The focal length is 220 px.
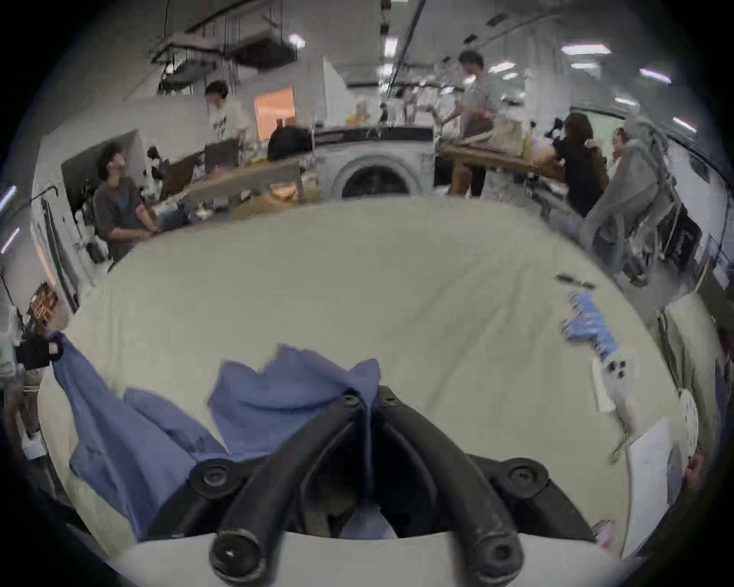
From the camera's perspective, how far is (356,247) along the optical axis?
1.503 feet

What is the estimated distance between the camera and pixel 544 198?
685mm

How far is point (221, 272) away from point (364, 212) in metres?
0.43

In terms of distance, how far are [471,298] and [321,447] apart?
31.5 centimetres

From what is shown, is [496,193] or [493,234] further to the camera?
[496,193]

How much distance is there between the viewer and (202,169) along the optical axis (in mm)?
954

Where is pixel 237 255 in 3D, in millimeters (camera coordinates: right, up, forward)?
(-328, 98, 483)

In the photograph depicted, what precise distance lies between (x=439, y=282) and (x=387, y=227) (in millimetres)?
248

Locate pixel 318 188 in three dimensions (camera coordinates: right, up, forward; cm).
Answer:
(-24.8, 54.4, 101.8)

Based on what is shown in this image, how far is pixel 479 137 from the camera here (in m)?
0.82

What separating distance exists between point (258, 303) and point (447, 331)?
299 millimetres

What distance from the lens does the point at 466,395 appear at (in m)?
0.21

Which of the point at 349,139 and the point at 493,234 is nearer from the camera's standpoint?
the point at 493,234

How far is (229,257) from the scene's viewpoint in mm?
482

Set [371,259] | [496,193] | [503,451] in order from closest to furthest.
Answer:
1. [503,451]
2. [371,259]
3. [496,193]

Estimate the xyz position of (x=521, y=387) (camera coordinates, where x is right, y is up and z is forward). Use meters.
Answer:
(0.183, -0.111, 0.200)

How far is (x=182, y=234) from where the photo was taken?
713 mm

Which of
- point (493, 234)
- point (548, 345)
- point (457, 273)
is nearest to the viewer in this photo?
point (548, 345)

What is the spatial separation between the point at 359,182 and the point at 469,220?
2.158ft

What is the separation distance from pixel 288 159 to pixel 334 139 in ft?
0.77

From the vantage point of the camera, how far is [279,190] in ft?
4.82

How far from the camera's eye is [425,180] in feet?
3.20

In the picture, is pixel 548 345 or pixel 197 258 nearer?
pixel 548 345
